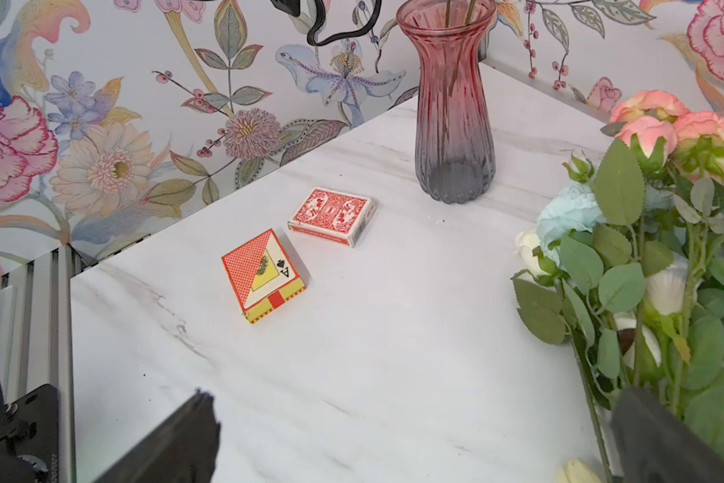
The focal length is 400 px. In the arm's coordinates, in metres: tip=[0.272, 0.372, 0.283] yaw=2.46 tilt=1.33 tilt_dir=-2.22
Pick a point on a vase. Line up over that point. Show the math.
Vase: pixel (451, 109)
Spot straight below the gripper: below the picture
Offset right in the picture: about 0.024 m
Offset up in the picture: about 0.347 m
Picture right, in the arm's axes = (cos(yaw), sin(yaw)) = (cos(2.46), sin(2.46)) = (-0.777, 0.630)
Picture up, in the arm's axes = (-sin(yaw), cos(yaw)) = (-0.630, -0.777)
Move = offset right * picture right + offset up * picture up = 0.024 * (-0.777, 0.630) + 0.347 * (-0.630, -0.777) = (-0.237, -0.254) m
Goal = tip + move = (0.272, 0.372) + (-0.237, -0.254) = (0.035, 0.118) m
Distance to move = sqrt((-0.237)^2 + (-0.254)^2) = 0.347 m
Lined up before the move (within 0.02 m)? 0.347 >= 0.02, so no
